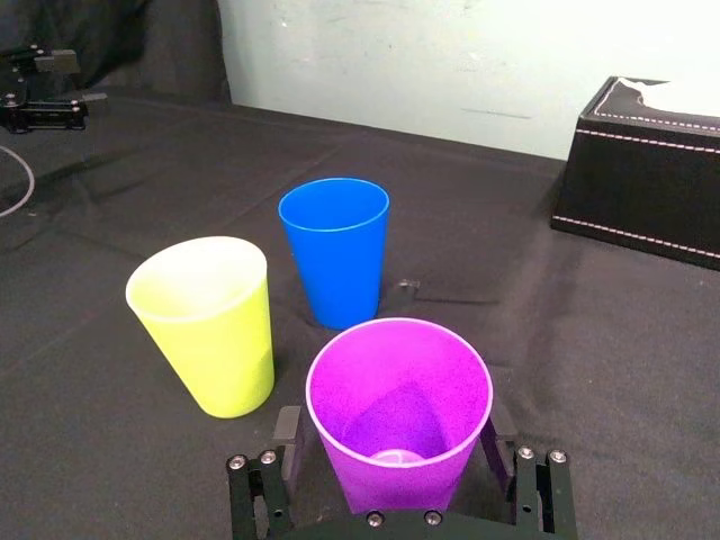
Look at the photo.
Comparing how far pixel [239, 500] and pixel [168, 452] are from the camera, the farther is pixel [168, 452].
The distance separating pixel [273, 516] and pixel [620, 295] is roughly 0.27 m.
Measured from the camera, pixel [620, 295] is 0.31 m away.
